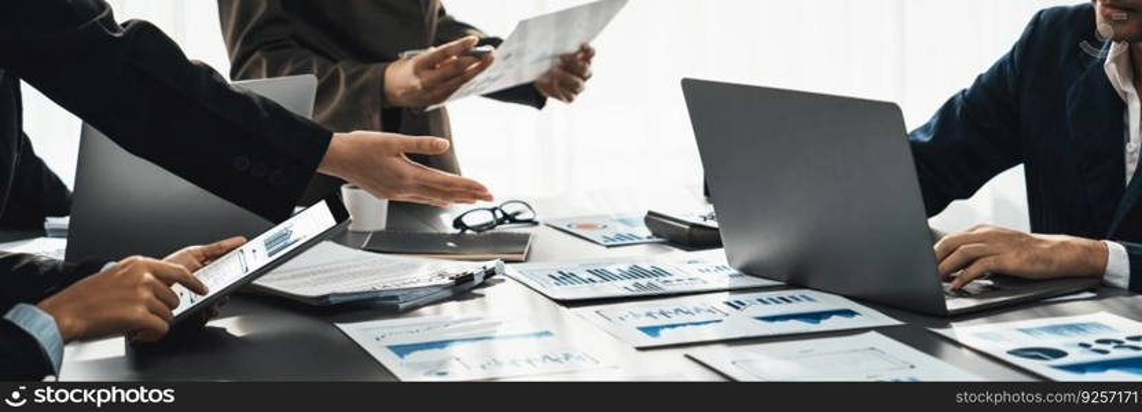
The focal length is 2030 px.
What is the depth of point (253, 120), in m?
2.12
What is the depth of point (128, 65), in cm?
204.8
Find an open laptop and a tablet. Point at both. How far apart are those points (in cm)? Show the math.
Open laptop: at (830, 199), depth ≈ 209.1 cm
Tablet: at (263, 254), depth ≈ 199.2 cm
Difference in the image plane ≈ 57.2 cm
Depth difference = 209.1 - 199.2 = 9.9 cm
Distance = sqrt(difference in the image plane^2 + depth difference^2) = sqrt(57.2^2 + 9.9^2) = 58.1 cm
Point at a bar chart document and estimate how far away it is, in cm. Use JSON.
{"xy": [731, 317], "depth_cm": 203.7}
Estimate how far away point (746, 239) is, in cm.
224.8
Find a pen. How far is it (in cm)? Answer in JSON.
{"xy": [466, 52], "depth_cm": 280.1}
